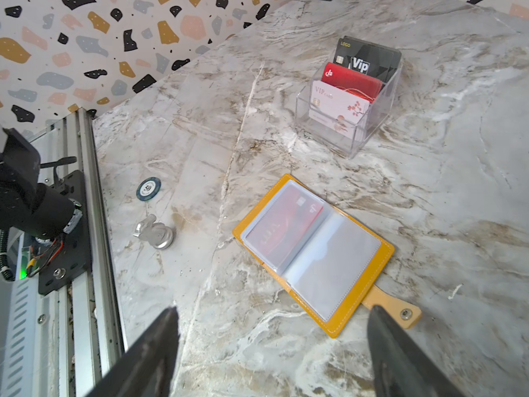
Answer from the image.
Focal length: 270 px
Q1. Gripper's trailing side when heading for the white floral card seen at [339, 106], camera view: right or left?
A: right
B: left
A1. B

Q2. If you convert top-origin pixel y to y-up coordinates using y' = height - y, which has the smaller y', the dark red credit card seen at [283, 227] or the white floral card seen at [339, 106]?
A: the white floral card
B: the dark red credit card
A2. B

